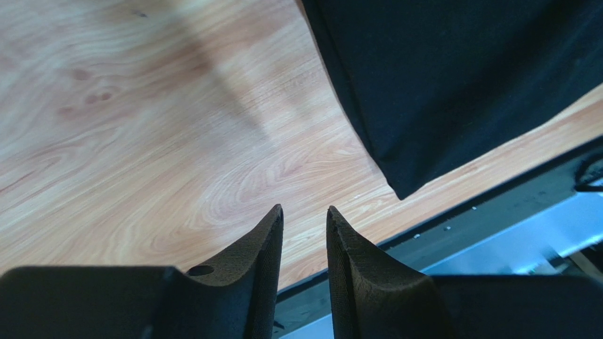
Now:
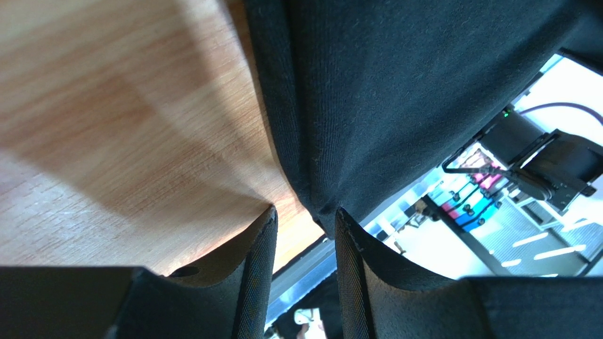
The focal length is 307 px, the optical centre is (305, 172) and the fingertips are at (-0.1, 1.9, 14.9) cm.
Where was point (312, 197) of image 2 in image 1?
[374, 154]
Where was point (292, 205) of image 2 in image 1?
[362, 160]
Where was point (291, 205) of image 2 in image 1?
[361, 159]
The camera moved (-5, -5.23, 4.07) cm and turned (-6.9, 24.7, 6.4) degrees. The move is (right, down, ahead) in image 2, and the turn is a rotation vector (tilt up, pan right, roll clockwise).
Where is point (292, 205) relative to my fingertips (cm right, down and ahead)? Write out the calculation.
In image 1: (362, 160)
Lens distortion: small
Without the rotation = (362, 160) rotated by (6.9, -24.7, -6.4) degrees = (223, 123)
Shift in y = 123 − 205 = -82 px
Pixels from centre = 123 − 172 = -49 px
Depth = (focal length × move down − pixels from centre × move ahead) / shift = (307 × (-5.23) − (-49) × 4.07) / (-82) = (-1605.61 − (-199.43)) / (-82) = -1406.18 / (-82) = 17.1 cm
Right of the camera = (x − centre x) × depth / focal length = (292 − 305) × 17.1 / 307 = -0.7 cm
Down from the camera = (y − centre y) × depth / focal length = (205 − 172) × 17.1 / 307 = 1.8 cm
From the fingertips = (right, down, depth) − fingertips = (-0.7, 1.8, 17.1) − (-0.1, 1.9, 14.9) = (-0.6, -0.1, 2.2) cm
Between the fingers? maybe
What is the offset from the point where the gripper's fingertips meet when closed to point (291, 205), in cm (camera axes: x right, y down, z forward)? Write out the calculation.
In image 1: (361, 159)
Lens distortion: small
Without the rotation = (361, 159) rotated by (6.9, -24.7, -6.4) degrees = (222, 122)
Shift in y = 122 − 205 = -83 px
Pixels from centre = 122 − 172 = -50 px
Depth = (focal length × move down − pixels from centre × move ahead) / shift = (307 × (-5.23) − (-50) × 4.07) / (-83) = (-1605.61 − (-203.5)) / (-83) = -1402.11 / (-83) = 16.9 cm
Right of the camera = (x − centre x) × depth / focal length = (291 − 305) × 16.9 / 307 = -0.8 cm
Down from the camera = (y − centre y) × depth / focal length = (205 − 172) × 16.9 / 307 = 1.8 cm
From the fingertips = (right, down, depth) − fingertips = (-0.8, 1.8, 16.9) − (-0.1, 1.9, 14.9) = (-0.7, -0.1, 2.0) cm
Between the fingers? maybe
